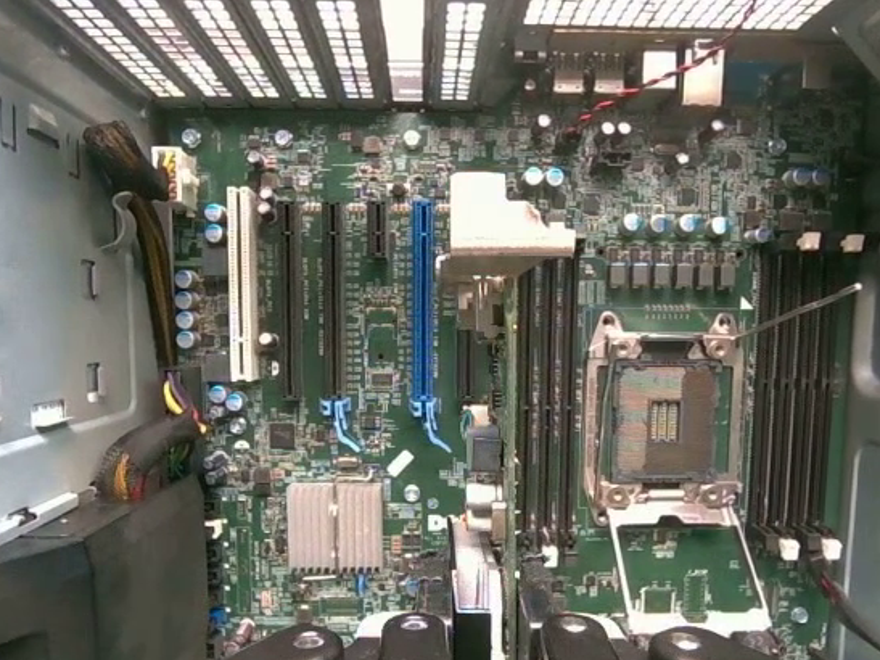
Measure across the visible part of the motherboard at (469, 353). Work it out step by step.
Physical span ~ 31.6 cm
Edges: (179, 337), (844, 374)
Span in the image = sqrt((844 - 179)**2 + (374 - 337)**2) = 666 px
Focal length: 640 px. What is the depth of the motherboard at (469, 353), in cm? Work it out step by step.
Distance = focal length * physical span / span in the image = 640 * 31.6 / 666 = 30.4 cm
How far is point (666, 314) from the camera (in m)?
0.30
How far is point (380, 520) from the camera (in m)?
0.30
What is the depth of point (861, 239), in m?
0.28
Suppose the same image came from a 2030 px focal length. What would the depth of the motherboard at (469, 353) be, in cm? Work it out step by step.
Distance = focal length * physical span / span in the image = 2030 * 31.6 / 666 = 96.3 cm
